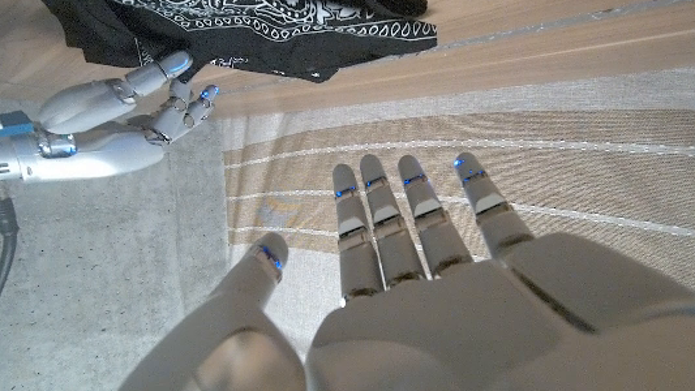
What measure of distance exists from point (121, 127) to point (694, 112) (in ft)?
2.359

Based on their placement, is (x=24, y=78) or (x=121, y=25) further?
(x=24, y=78)

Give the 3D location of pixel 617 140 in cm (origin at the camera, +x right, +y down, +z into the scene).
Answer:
(42.8, -8.0, 45.8)

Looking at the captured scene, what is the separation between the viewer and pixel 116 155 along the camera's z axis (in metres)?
0.277

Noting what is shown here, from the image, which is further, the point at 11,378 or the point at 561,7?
the point at 11,378

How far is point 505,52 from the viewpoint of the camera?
365mm

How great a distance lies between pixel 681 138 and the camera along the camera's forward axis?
0.419 m

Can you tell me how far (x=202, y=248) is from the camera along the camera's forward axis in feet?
3.498

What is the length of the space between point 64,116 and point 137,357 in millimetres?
957

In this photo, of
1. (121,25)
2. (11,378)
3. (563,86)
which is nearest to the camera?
(121,25)

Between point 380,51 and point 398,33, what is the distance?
31 mm

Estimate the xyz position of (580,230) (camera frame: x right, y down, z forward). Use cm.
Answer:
(39.9, 5.5, 48.9)

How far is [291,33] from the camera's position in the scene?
253 mm

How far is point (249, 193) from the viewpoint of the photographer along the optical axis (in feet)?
3.334

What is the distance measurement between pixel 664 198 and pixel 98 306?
1282 millimetres

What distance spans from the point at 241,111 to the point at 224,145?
27.0cm

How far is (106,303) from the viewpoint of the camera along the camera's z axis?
2.746 feet

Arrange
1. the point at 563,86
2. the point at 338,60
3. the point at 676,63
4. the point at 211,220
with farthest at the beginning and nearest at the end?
1. the point at 211,220
2. the point at 563,86
3. the point at 676,63
4. the point at 338,60

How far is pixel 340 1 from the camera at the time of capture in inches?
8.98

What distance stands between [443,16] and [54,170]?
36.8 cm

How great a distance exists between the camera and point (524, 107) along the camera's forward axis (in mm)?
526

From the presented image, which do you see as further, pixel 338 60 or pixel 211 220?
pixel 211 220

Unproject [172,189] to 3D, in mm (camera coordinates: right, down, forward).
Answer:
(-578, -16, 968)
